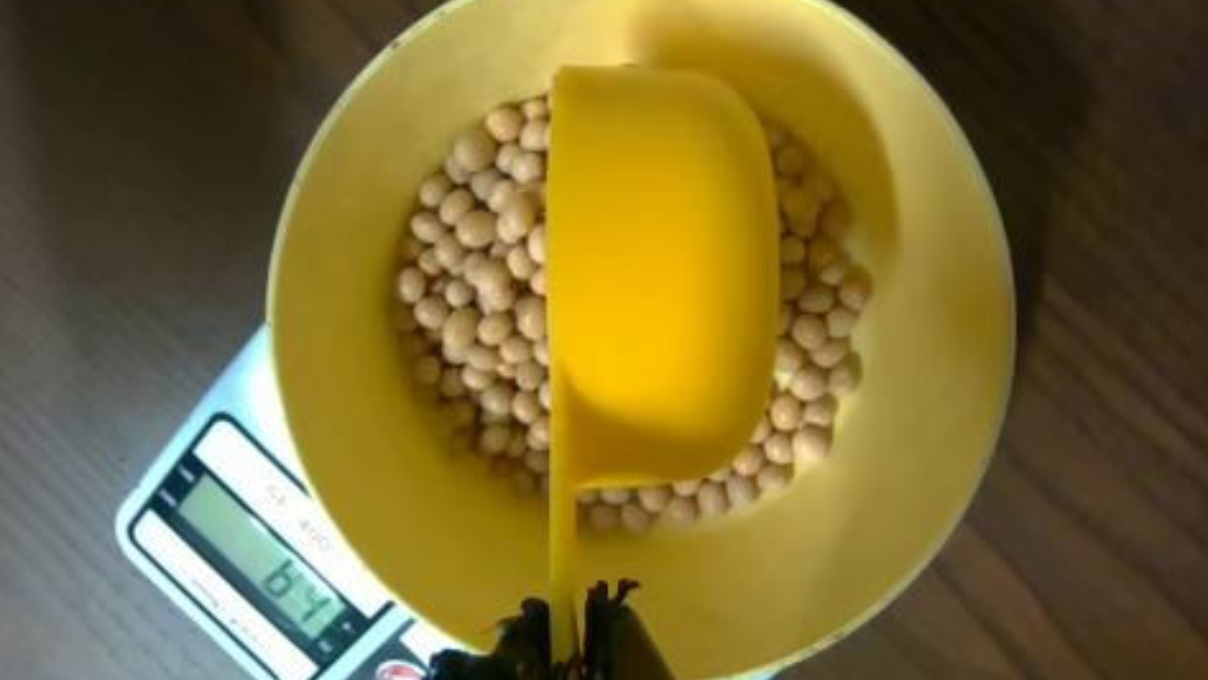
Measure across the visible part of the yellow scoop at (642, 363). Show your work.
Physical size ≈ 2.9 cm
Opposite edges: (547, 363), (775, 363)
Apparent size = 775 - 547 = 228 px
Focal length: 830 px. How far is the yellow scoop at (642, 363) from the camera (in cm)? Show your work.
Depth = focal length × physical size / apparent size = 830 × 2.9 / 228 = 10.6 cm
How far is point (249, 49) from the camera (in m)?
0.213
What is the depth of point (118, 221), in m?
0.228
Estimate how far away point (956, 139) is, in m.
0.116
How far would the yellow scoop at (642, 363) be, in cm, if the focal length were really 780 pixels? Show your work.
Depth = focal length × physical size / apparent size = 780 × 2.9 / 228 = 9.9 cm
